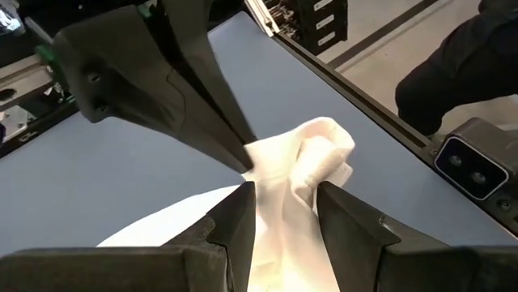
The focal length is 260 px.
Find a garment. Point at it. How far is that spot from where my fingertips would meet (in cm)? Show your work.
Where the fingertips would meet: at (285, 194), depth ≈ 11.0 cm
Garment: at (466, 75), depth ≈ 57.9 cm
Ahead = object depth - fingertip depth = 57.9 - 11.0 = 46.9 cm
Right of the fingertips ≈ 44.9 cm
Down from the fingertips ≈ -18.2 cm
Total distance = sqrt(ahead^2 + right^2 + down^2) = sqrt(46.9^2 + 44.9^2 + (-18.2)^2) = 67.4 cm
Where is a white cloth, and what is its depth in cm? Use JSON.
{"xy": [299, 157], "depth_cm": 11.8}
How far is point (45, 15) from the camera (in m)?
0.095
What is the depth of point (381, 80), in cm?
140.2
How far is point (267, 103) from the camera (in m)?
0.327
